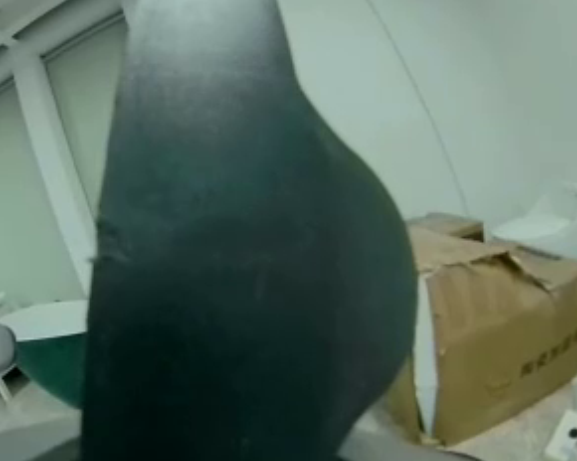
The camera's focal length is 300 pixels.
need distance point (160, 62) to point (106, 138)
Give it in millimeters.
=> 2252 mm.
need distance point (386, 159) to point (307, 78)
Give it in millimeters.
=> 679 mm.
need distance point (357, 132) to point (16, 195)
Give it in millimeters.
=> 2562 mm.
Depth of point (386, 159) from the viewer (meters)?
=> 1.88 m.
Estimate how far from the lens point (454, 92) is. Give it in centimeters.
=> 187 cm.
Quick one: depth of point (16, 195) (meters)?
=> 1.74 m.
